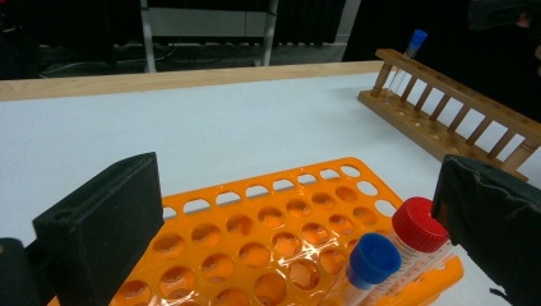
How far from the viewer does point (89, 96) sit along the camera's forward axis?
1.150 feet

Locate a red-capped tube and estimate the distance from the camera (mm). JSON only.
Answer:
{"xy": [420, 223], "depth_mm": 108}

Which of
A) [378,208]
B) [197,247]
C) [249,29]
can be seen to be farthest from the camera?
[249,29]

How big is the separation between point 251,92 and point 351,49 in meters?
1.313

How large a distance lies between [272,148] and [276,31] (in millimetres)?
2250

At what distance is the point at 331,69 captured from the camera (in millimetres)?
608

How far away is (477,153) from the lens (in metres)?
0.367

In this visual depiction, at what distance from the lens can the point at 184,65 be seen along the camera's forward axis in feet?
6.078

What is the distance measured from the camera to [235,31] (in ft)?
5.780

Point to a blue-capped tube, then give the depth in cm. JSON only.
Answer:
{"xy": [373, 259], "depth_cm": 10.0}

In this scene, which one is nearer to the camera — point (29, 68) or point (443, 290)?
point (443, 290)

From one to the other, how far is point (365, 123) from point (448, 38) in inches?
35.33

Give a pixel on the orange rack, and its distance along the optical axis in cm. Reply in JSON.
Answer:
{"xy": [268, 223], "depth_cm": 19.3}

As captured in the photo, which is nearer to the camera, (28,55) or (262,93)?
(262,93)

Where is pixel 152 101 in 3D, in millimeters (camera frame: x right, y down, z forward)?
(-156, -69, 365)

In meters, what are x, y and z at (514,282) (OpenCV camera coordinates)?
(0.055, 0.029, 0.062)

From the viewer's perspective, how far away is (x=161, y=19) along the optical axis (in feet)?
5.027

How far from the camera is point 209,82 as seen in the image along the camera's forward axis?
47.3cm

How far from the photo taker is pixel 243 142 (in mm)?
328

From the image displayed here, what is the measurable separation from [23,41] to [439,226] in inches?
74.90
